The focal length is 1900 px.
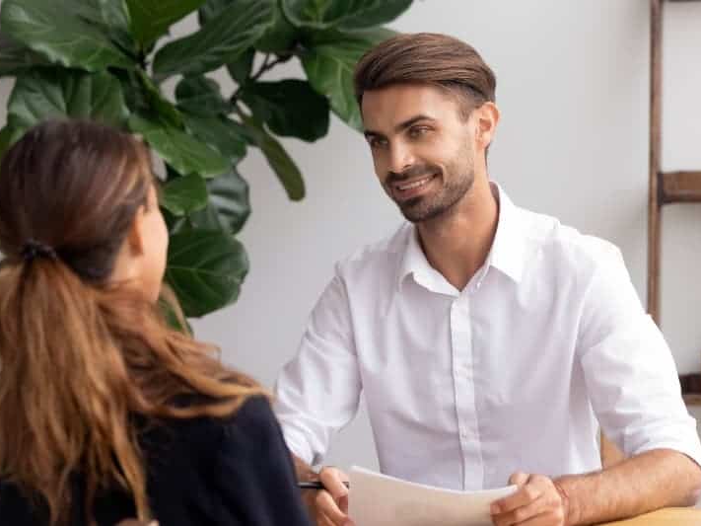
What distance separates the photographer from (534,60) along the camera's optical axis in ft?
16.1

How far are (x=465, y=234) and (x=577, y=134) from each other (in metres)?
1.69

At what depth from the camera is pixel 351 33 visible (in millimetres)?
4425

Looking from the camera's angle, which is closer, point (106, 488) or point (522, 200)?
point (106, 488)

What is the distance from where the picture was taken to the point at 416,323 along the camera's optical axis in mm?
3296

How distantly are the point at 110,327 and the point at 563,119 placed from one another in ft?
10.5

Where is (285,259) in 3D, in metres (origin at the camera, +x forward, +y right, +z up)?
(5.13, -0.18, 0.01)

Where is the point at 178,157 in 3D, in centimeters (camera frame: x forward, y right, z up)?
(392, -35, 22)

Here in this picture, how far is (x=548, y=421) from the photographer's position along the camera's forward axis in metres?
3.19

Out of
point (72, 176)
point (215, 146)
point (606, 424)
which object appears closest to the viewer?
point (72, 176)

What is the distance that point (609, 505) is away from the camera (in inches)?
104

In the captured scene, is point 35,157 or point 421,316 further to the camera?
point 421,316

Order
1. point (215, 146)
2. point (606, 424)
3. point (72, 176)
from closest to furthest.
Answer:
point (72, 176), point (606, 424), point (215, 146)

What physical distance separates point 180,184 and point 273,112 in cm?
64

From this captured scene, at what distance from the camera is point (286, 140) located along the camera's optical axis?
5060 millimetres

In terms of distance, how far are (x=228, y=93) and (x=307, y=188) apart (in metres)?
0.33

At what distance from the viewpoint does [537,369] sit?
318 centimetres

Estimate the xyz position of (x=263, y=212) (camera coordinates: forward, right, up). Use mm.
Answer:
(5118, -233, 135)

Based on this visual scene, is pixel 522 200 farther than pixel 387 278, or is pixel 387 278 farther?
pixel 522 200

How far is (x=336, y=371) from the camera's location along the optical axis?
3.33m

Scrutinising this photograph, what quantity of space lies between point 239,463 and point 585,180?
3196 mm

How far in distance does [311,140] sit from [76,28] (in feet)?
2.75

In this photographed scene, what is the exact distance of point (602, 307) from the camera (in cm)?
310
